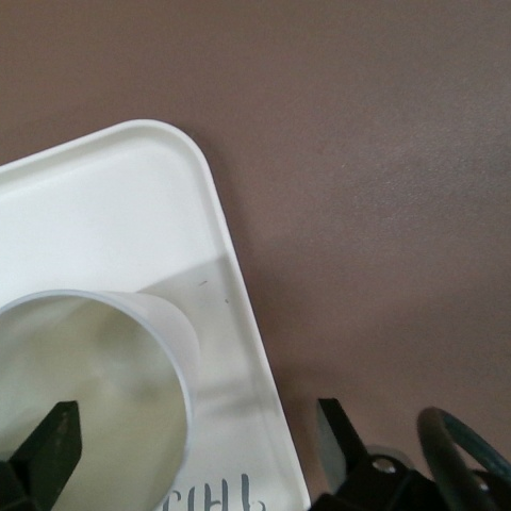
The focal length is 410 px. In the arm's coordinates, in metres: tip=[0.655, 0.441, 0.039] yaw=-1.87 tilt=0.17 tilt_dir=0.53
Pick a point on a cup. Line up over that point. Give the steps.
Cup: at (117, 353)
Spot straight below the gripper: (198, 407)
Offset right in the picture: about -0.045 m
Offset up in the picture: about 0.013 m
Picture right, in the arm's axes = (cos(yaw), sin(yaw)) = (cos(-1.87), sin(-1.87)) = (-0.295, -0.956)
Picture up, in the arm's axes = (-sin(yaw), cos(yaw)) = (0.956, -0.295)
Move = offset right * picture right + offset up * picture up = -0.045 * (-0.295, -0.956) + 0.013 * (0.956, -0.295) = (0.026, 0.039) m
Goal = tip + move = (0.655, 0.441) + (0.026, 0.039) = (0.681, 0.480) m
Length of the move = sqrt(0.026^2 + 0.039^2) = 0.047 m
Lined up before moving (within 0.02 m)? 0.047 >= 0.02, so no
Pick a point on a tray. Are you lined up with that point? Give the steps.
Tray: at (112, 210)
Spot straight below the gripper: (198, 407)
Offset right in the picture: about -0.047 m
Offset up in the picture: about 0.083 m
Picture right, in the arm's axes = (cos(yaw), sin(yaw)) = (cos(-1.87), sin(-1.87)) = (-0.295, -0.956)
Picture up, in the arm's axes = (-sin(yaw), cos(yaw)) = (0.956, -0.295)
Move = offset right * picture right + offset up * picture up = -0.047 * (-0.295, -0.956) + 0.083 * (0.956, -0.295) = (0.093, 0.020) m
Goal = tip + move = (0.655, 0.441) + (0.093, 0.020) = (0.748, 0.461) m
Length of the move = sqrt(0.093^2 + 0.020^2) = 0.095 m
Lined up (within 0.02 m)? 0.095 >= 0.02, so no
